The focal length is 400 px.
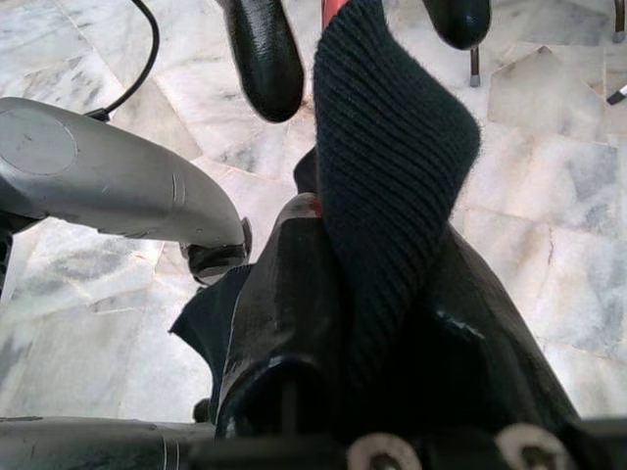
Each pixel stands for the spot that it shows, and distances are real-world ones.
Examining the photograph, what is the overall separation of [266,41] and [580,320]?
3.172ft

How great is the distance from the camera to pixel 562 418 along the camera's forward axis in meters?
0.067

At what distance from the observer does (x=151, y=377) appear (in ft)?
2.813

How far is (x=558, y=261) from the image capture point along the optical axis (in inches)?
35.04

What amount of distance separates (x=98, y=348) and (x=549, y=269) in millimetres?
1037

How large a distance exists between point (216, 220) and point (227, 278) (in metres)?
0.221

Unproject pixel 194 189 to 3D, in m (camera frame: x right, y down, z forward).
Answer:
(-0.110, -0.039, 0.367)

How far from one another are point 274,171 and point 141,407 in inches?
24.39

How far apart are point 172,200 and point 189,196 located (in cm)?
2.1

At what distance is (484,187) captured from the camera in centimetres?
96.7

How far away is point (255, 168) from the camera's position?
3.350 ft

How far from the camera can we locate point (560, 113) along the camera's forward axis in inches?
40.74

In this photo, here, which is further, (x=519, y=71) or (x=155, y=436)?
(x=519, y=71)

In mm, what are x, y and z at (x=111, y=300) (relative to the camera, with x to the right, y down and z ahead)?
(-474, 164, 927)

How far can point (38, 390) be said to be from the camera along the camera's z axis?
0.874m

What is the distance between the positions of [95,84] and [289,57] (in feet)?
4.179

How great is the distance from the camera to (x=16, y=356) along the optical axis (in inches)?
35.61

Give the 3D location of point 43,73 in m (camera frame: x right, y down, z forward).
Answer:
(-0.811, -0.474, 1.185)

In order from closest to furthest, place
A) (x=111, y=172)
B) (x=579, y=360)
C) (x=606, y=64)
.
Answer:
(x=111, y=172) → (x=579, y=360) → (x=606, y=64)

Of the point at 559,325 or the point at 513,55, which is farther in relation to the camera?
the point at 513,55

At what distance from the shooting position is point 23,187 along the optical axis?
9.95 inches

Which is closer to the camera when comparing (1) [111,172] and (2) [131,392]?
(1) [111,172]

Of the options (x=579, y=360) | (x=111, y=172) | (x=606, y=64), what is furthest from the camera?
(x=606, y=64)
